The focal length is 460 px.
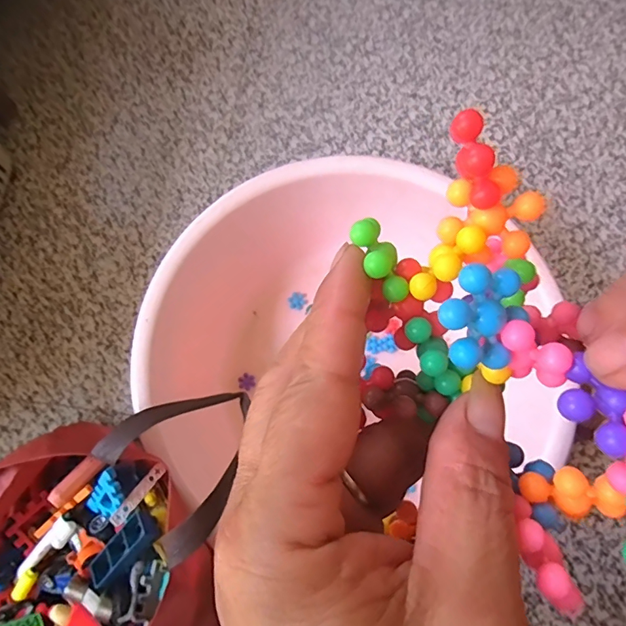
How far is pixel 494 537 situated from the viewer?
10.0cm

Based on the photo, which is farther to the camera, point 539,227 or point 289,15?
point 289,15

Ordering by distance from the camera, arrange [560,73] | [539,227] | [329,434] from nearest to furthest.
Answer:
[329,434], [539,227], [560,73]

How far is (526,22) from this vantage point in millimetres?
836

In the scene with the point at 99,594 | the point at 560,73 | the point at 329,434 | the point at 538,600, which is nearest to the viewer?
the point at 329,434

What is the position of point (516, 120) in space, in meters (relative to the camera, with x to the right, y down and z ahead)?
(0.347, -0.327, 0.776)

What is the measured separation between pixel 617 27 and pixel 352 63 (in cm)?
48.3

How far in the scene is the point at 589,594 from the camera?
1.961 ft

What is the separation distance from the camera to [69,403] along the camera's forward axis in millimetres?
697

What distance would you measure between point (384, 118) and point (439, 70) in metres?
0.142

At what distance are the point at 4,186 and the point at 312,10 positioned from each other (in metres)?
0.639

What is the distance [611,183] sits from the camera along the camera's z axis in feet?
2.409

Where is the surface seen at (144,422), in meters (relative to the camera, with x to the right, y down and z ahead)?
(-0.150, 0.097, 0.406)

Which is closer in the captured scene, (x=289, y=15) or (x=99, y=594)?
(x=99, y=594)

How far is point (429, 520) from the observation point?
10.6 cm

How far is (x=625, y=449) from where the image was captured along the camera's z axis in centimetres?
9.9

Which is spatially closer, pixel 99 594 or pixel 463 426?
pixel 463 426

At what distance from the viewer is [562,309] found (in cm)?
13.9

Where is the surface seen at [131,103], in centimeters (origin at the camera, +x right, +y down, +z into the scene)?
(-32.9, -37.9, 82.8)

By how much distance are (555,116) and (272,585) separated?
89.3 cm

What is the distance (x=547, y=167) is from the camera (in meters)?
0.749

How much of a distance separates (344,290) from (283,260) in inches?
22.61

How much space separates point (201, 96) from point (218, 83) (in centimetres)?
4.0
